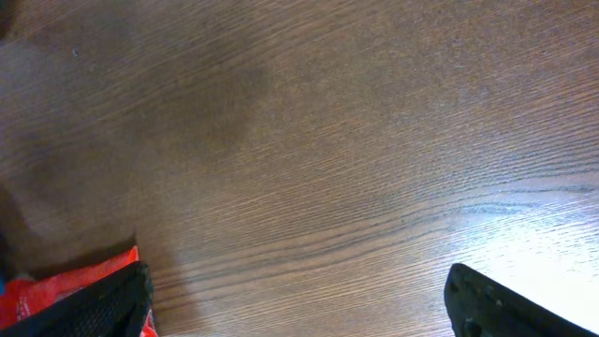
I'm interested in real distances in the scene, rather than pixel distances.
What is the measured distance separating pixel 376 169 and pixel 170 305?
217 millimetres

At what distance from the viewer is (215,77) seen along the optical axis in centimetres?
24.8

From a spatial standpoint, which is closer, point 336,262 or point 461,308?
point 461,308

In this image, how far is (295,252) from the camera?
24.9 cm

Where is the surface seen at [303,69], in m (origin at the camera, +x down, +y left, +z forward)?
(-0.076, -0.005, 0.236)

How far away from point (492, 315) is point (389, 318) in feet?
0.62

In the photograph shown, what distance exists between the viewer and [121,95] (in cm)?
26.4

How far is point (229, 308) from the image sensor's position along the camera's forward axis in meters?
0.26

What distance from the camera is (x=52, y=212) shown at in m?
0.28

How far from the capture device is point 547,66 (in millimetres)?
208

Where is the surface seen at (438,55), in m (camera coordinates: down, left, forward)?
(-0.081, -0.103, 0.219)

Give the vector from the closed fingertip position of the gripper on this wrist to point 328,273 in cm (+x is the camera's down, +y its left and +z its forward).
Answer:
(5.1, -2.6, 15.1)

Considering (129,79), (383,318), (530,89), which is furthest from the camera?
(129,79)

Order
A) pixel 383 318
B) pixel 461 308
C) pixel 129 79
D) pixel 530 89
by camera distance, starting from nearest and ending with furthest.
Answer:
pixel 461 308
pixel 530 89
pixel 383 318
pixel 129 79

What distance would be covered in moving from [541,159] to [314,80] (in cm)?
17.3

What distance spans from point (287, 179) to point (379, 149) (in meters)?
0.07

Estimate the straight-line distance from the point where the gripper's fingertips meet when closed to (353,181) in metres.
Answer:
0.15

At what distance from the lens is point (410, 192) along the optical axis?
230 millimetres

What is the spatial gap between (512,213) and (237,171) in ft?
0.69

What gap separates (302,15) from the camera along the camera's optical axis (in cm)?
23.3

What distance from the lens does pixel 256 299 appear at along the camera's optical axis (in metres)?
0.26

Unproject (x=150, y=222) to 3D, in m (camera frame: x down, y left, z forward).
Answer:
(0.049, 0.130, 0.269)

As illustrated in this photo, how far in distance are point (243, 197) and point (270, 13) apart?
14.9 centimetres

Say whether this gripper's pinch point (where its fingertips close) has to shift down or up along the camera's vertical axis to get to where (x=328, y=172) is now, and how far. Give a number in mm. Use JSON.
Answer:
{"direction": "up", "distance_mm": 31}

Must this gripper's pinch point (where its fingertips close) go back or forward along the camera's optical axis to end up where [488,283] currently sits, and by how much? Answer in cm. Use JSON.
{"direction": "back", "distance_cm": 1.8}

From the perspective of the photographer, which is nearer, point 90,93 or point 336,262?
point 336,262

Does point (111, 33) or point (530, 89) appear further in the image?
point (111, 33)
